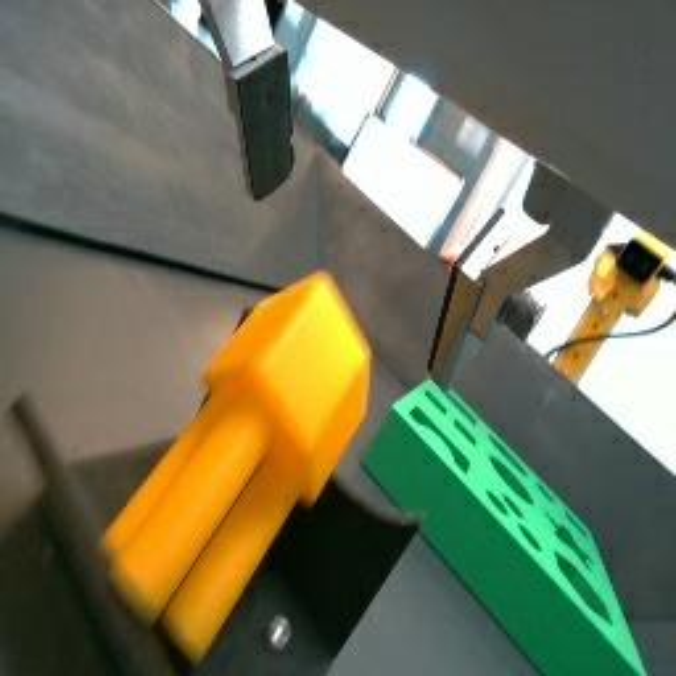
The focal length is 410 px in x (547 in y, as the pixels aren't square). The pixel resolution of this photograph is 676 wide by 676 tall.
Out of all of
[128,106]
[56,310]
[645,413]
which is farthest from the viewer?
[645,413]

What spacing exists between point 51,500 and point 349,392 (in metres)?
0.104

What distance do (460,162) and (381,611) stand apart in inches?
44.08

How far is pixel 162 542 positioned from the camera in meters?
0.124

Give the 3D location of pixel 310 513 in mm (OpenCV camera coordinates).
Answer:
(-10, 64, 198)

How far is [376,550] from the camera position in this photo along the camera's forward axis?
0.183 m

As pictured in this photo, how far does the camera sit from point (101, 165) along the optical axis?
335 mm

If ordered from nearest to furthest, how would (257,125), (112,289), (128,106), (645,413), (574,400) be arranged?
(257,125) < (112,289) < (128,106) < (574,400) < (645,413)

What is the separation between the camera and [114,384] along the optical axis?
23.7 centimetres

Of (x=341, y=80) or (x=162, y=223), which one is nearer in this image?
(x=162, y=223)

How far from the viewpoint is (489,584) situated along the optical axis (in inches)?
12.68

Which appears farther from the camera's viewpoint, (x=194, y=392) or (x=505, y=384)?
(x=505, y=384)

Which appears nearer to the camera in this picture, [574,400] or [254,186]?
[254,186]

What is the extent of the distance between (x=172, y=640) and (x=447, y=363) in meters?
0.118

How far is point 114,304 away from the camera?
0.291 meters

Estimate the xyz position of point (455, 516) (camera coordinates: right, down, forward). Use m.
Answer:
(0.101, 0.108, 0.332)

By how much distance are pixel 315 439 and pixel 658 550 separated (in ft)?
1.751

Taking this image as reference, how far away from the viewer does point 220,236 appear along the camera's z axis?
455 mm

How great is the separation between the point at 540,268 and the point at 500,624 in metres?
0.303

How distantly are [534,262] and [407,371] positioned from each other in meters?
0.521

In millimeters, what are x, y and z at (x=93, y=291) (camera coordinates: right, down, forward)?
(-165, -24, 285)

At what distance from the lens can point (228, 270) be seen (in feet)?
1.509

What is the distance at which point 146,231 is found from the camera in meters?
0.367
